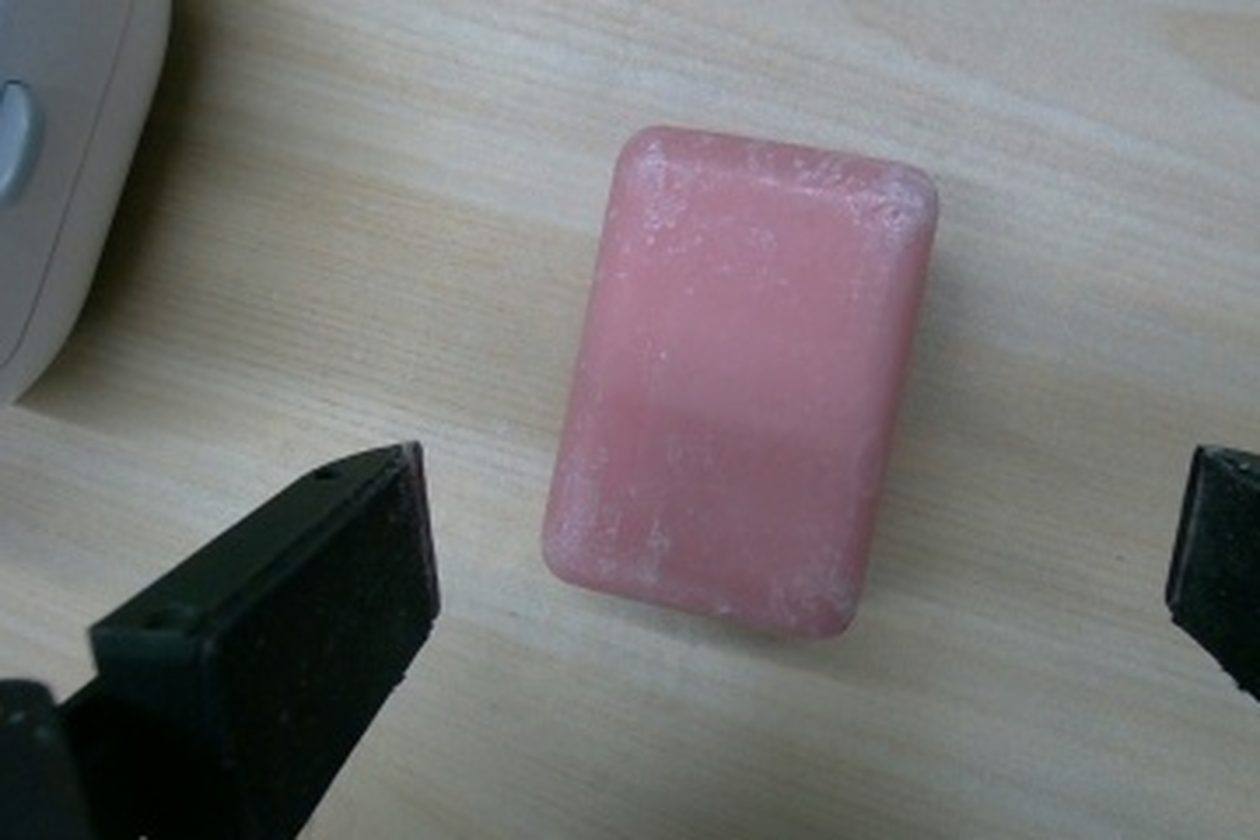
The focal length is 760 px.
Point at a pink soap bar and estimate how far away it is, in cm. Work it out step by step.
Location: (768, 236)
Endpoints: (690, 612), (786, 146)
Size in the image = √((786 − 690)² + (612 − 146)²) = 476 px
Actual size ≈ 7.4 cm
Depth = focal length × actual size ÷ size in the image = 760 × 7.4 ÷ 476 = 11.8 cm
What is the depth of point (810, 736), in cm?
14.5
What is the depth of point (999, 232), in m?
0.14
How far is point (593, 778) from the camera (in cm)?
15.0
